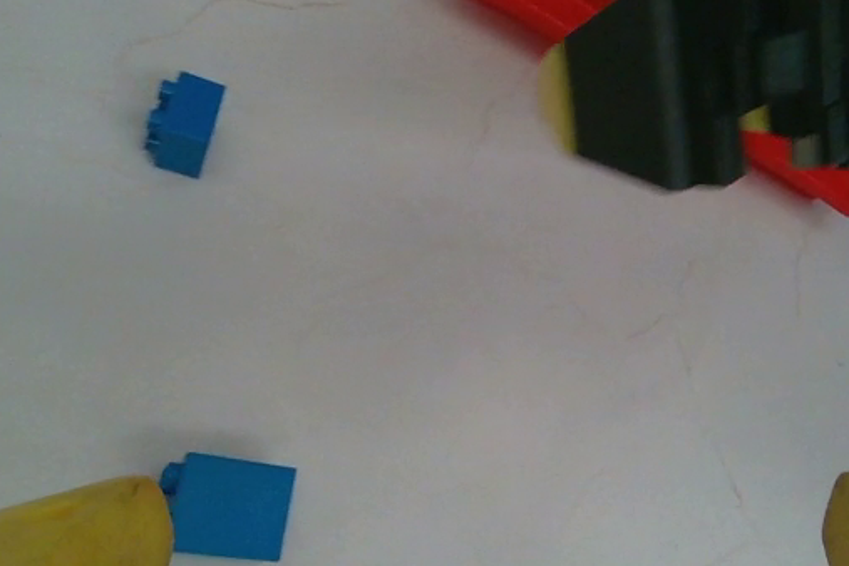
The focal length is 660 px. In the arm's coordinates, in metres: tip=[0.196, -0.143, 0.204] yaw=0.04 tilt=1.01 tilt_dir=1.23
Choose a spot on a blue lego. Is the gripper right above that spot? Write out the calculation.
Blue lego: pixel (228, 506)
Going straight down, the gripper lands at: (251, 553)
Error right in the picture: about -0.009 m
Error up in the picture: about 0.015 m
Picture right, in the arm's axes = (cos(yaw), sin(yaw)) = (cos(0.04), sin(0.04)) = (0.999, 0.040)
Picture up, in the arm's axes = (-sin(yaw), cos(yaw)) = (-0.040, 0.999)
Move = error right * picture right + error up * picture up = -0.009 * (0.999, 0.040) + 0.015 * (-0.040, 0.999) = (-0.010, 0.015) m
Goal = tip + move = (0.196, -0.143) + (-0.010, 0.015) = (0.186, -0.128) m
Length of the move = sqrt((-0.010)^2 + 0.015^2) = 0.018 m
Lined up (within 0.02 m)? 0.018 < 0.02, so yes
